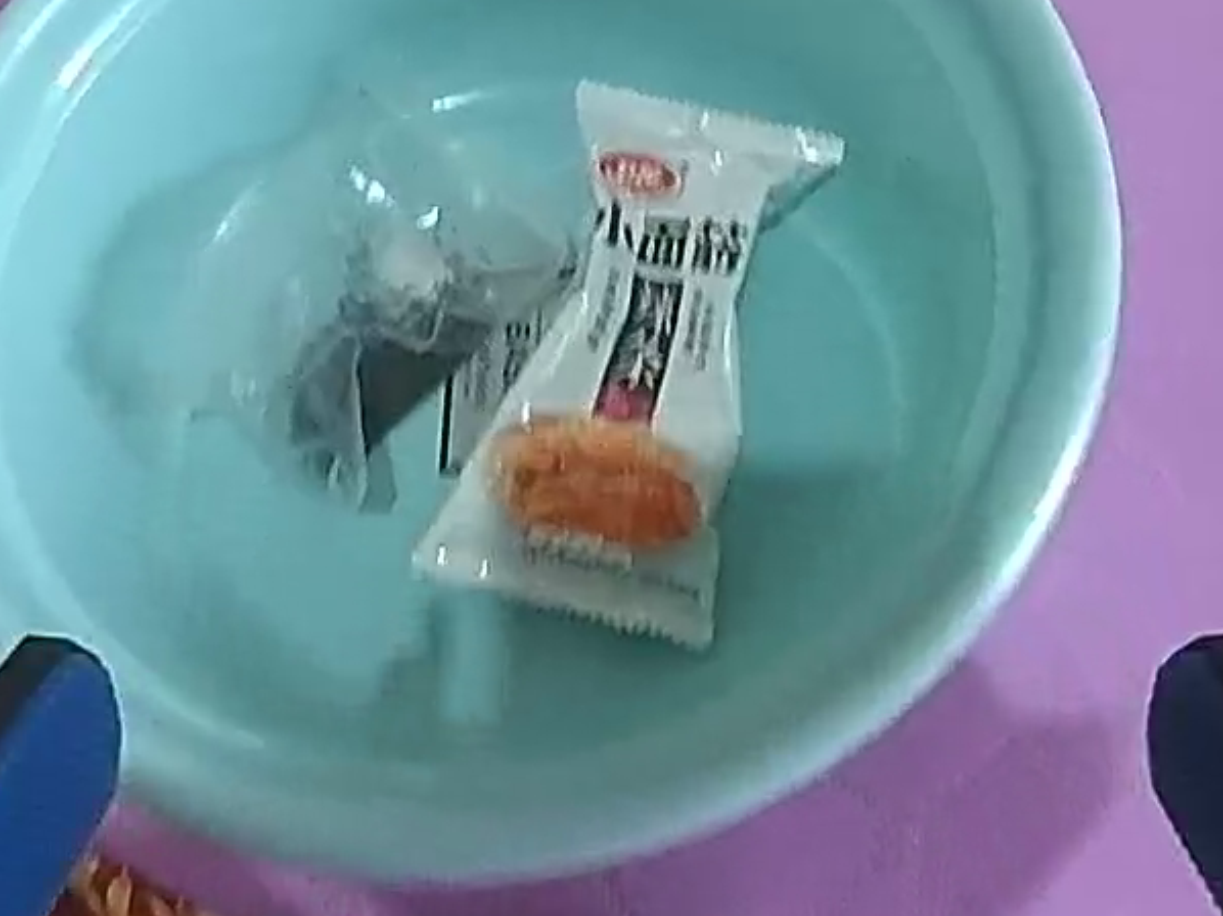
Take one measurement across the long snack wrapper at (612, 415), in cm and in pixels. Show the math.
Physical size: about 13.3 cm
Endpoints: (560, 607), (697, 106)
Size in pixels = sqrt((697 - 560)^2 + (607 - 106)^2) = 519 px
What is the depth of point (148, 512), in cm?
29.9
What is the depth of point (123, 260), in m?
0.32
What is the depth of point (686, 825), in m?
0.19
